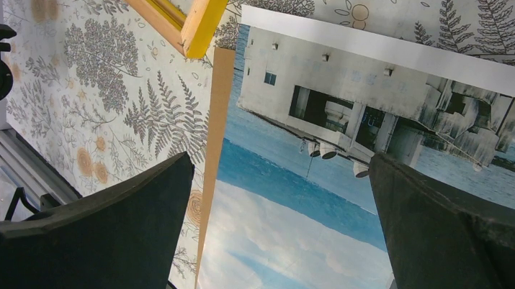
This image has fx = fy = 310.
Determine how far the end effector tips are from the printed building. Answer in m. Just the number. 0.074
